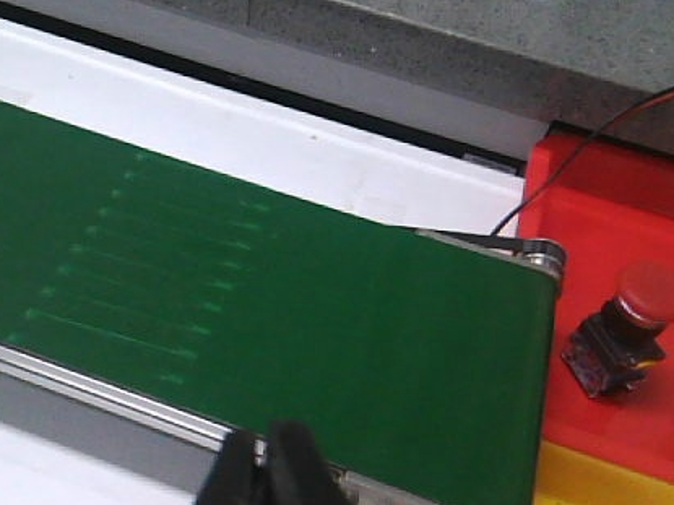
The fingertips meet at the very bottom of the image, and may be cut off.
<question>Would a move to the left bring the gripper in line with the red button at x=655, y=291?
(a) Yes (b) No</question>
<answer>(b)</answer>
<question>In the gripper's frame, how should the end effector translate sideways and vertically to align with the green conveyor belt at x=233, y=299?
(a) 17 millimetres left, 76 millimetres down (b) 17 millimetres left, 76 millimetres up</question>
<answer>(a)</answer>
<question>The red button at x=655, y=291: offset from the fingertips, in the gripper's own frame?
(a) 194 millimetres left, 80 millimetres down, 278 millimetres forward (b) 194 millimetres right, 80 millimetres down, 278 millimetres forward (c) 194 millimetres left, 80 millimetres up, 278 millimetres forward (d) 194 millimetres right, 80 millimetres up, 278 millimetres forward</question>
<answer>(b)</answer>
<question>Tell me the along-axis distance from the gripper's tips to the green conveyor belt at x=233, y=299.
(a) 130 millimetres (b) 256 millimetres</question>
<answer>(b)</answer>
